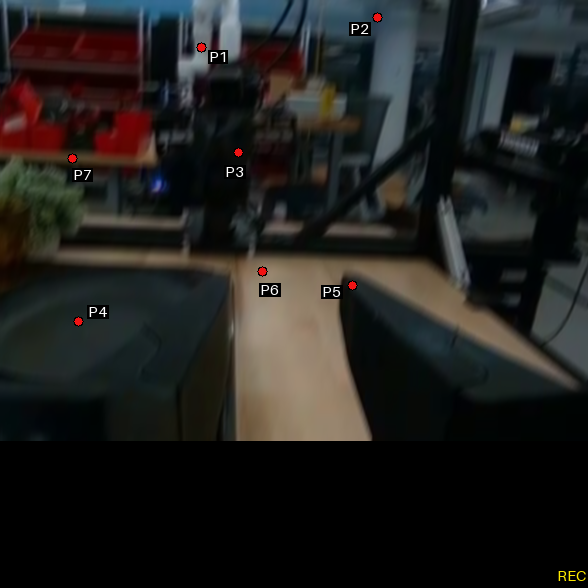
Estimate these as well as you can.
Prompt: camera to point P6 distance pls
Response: about 27.1 in

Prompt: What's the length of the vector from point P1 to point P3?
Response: about 68.3 in

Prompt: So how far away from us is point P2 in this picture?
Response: about 189.4 in

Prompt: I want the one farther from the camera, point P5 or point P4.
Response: point P4

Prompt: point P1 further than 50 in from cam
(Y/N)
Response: Y

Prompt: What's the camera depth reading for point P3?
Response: about 26.4 in

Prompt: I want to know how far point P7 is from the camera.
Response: about 78.2 in

